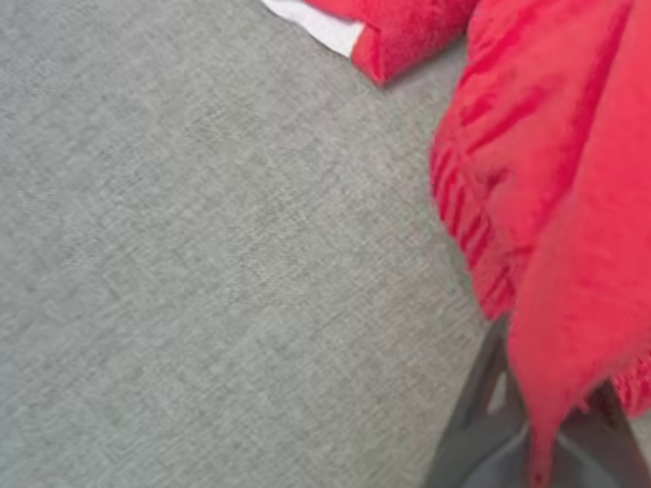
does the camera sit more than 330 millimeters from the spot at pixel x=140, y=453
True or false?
false
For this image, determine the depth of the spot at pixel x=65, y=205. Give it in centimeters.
about 17.7 centimeters
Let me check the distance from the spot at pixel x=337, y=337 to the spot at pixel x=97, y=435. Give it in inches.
about 2.3 inches
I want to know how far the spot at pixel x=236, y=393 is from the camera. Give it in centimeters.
about 15.8 centimeters
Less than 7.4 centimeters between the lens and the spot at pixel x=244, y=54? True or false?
false
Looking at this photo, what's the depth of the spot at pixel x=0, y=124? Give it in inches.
about 7.3 inches
